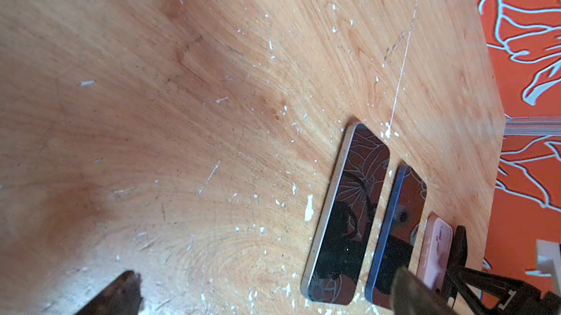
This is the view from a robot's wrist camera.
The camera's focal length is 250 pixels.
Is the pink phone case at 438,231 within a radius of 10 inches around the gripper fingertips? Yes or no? No
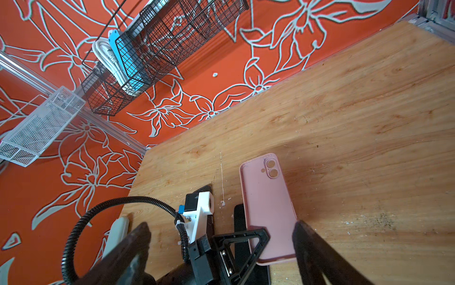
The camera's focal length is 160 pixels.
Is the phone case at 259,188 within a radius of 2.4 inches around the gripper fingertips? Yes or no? No
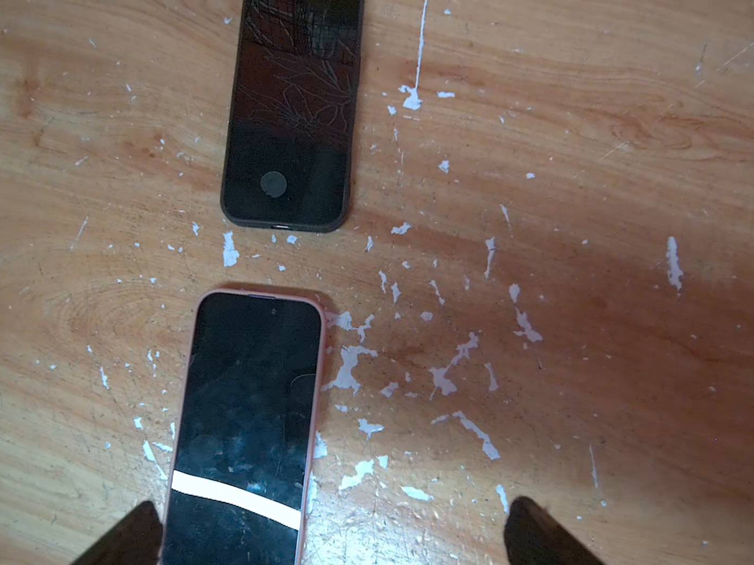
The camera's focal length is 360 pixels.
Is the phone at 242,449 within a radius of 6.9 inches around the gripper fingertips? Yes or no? Yes
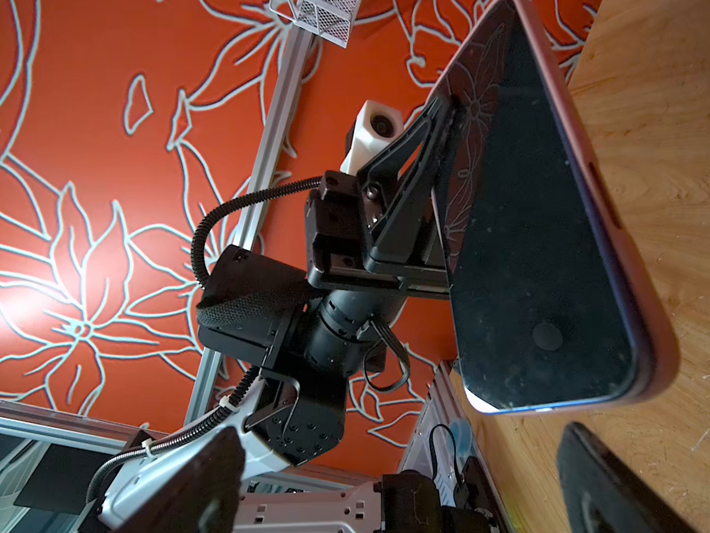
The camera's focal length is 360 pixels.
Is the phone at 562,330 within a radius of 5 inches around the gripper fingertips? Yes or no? Yes
